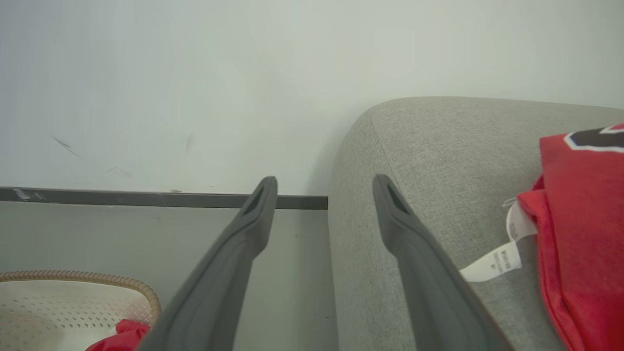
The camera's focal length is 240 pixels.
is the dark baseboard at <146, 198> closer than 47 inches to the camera yes
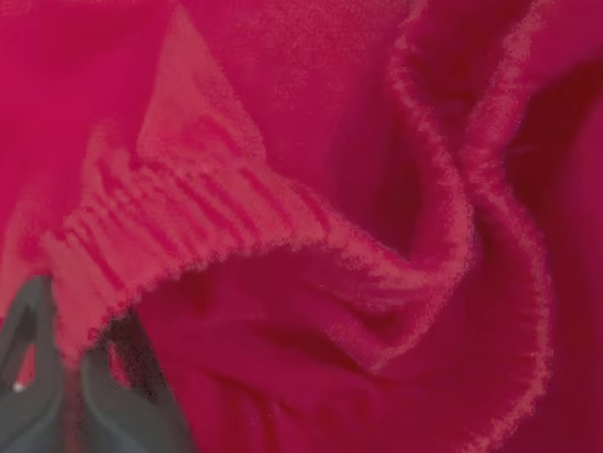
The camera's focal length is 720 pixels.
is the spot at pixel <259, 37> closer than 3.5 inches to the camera no
